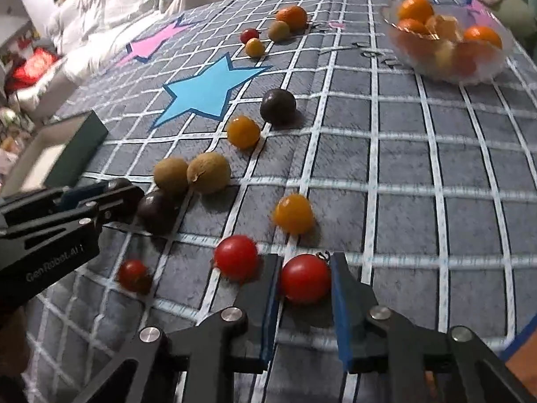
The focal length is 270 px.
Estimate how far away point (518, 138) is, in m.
0.152
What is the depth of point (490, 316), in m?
0.098
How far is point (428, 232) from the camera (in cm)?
13.0
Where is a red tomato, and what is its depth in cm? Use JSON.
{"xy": [304, 278], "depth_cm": 10.5}
